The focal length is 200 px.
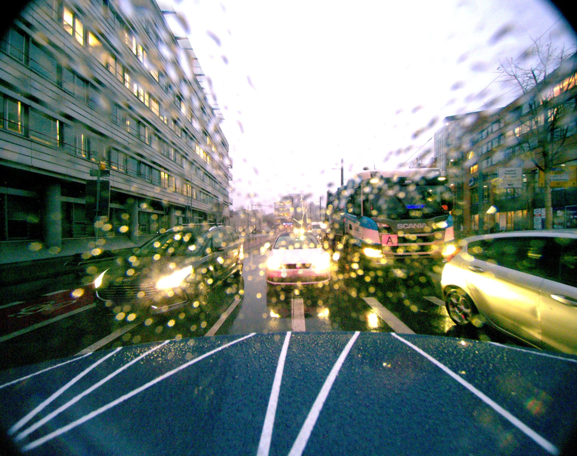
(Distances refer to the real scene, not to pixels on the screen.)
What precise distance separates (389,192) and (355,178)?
1618 millimetres

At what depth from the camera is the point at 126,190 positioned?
49.4 feet

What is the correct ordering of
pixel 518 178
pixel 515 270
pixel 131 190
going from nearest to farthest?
pixel 515 270, pixel 131 190, pixel 518 178

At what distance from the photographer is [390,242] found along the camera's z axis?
5.02 metres

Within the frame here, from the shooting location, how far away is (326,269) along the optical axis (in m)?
5.31

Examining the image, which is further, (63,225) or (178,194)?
(178,194)

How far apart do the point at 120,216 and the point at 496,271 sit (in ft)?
70.4

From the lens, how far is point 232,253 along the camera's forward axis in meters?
6.08

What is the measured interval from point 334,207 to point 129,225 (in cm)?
1650

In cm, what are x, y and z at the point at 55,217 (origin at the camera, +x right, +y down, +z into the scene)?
(-1231, -67, 1065)

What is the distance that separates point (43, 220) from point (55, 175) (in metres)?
2.41

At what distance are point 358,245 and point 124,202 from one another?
1913 cm

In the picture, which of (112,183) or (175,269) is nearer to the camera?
(175,269)

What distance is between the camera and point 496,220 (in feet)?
131

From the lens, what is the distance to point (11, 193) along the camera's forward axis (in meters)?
9.40

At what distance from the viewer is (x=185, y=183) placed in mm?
24751

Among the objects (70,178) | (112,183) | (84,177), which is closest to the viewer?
(70,178)

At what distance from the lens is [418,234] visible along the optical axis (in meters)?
4.99

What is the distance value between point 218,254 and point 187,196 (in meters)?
23.5

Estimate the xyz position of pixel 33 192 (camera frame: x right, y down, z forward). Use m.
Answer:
(-13.19, -1.96, 10.43)

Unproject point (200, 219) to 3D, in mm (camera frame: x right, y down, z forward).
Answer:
(-14724, -1715, 33479)

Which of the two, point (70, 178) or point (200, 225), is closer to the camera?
point (70, 178)

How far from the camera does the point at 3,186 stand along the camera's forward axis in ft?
30.5
